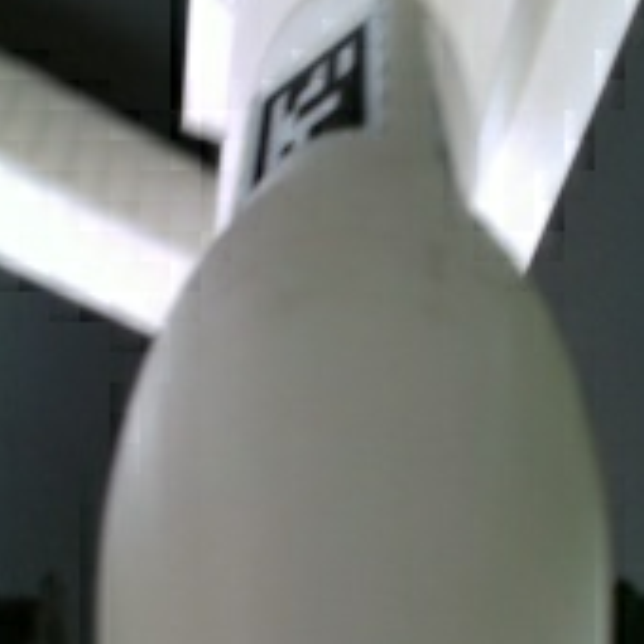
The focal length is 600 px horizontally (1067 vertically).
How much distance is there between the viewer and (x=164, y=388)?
0.207ft

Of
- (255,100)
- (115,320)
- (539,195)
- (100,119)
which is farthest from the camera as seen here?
(115,320)

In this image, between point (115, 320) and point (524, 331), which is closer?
point (524, 331)

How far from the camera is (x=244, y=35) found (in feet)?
0.408

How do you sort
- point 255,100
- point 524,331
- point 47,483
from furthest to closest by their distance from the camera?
point 47,483 → point 255,100 → point 524,331

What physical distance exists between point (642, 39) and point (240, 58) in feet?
0.454

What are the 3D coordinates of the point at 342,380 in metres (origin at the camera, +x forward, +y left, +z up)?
(0.058, -0.002, -0.003)

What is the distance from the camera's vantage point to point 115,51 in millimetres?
191

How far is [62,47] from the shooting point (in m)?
0.190

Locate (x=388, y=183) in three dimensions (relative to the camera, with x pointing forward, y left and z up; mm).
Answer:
(67, -7, 9)

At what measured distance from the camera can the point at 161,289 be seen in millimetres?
186

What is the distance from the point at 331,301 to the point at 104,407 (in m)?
0.204

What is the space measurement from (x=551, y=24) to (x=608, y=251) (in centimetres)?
8.2

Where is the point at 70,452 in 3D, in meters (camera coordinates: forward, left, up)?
(0.250, 0.107, -0.031)

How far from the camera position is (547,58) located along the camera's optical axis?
0.161 meters

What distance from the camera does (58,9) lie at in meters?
0.186

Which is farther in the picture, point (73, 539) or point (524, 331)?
point (73, 539)

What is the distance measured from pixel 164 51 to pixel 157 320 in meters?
0.049

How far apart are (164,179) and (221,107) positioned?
0.075ft

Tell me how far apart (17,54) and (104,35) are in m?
0.029

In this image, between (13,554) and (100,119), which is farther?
(13,554)

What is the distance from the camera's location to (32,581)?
0.907 ft

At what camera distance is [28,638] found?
0.241 ft
